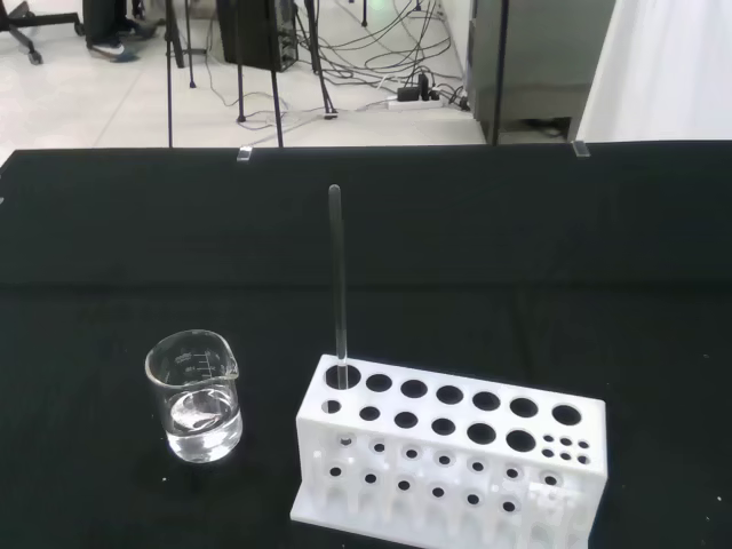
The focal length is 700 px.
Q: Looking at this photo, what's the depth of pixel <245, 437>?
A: 63 centimeters
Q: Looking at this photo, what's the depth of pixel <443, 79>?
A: 308 centimeters
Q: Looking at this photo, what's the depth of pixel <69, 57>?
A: 334 centimeters
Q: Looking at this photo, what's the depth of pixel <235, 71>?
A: 318 centimeters
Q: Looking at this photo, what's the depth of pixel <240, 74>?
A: 284 centimeters
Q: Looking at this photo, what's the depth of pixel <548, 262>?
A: 83 centimeters
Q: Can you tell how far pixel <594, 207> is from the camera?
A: 92 centimeters
